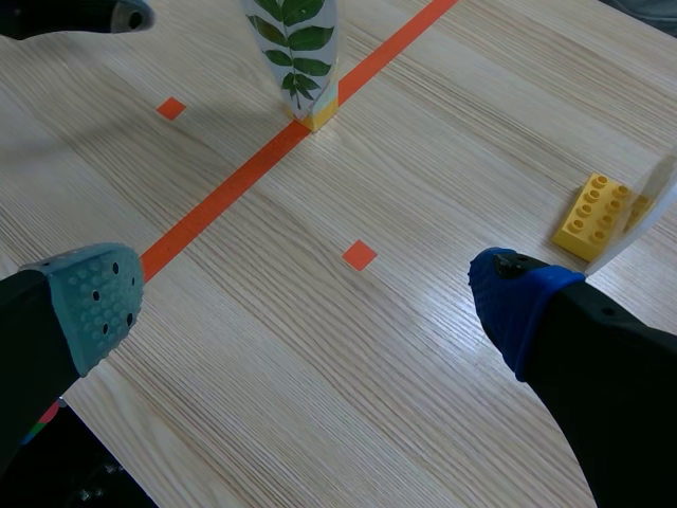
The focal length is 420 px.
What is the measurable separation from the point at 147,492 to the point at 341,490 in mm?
120

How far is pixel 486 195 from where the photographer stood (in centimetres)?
34.2

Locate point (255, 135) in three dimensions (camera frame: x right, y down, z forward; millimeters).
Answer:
(-78, -100, 359)

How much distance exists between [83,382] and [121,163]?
0.177m

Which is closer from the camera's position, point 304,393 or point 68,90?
point 304,393

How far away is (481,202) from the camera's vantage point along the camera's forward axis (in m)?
0.339

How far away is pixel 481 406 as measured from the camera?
0.910 ft

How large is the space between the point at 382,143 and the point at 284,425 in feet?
0.780

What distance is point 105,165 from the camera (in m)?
0.344

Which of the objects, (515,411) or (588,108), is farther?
(588,108)

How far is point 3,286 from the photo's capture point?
0.260 ft

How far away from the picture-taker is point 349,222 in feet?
1.078

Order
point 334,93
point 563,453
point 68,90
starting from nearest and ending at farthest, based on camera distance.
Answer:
point 563,453, point 334,93, point 68,90

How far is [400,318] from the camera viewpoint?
300 millimetres

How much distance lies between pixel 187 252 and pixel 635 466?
30.2 centimetres

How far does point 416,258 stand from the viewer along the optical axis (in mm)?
318

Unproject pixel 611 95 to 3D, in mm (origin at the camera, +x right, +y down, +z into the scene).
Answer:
(252, -147, 386)

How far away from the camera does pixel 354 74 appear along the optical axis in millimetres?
389

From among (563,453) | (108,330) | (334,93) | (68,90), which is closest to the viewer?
(108,330)

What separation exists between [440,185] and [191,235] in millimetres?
204

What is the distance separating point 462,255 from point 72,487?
306mm

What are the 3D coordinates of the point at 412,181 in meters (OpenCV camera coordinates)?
(0.056, -0.058, 0.345)

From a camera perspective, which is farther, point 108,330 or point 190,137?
point 190,137
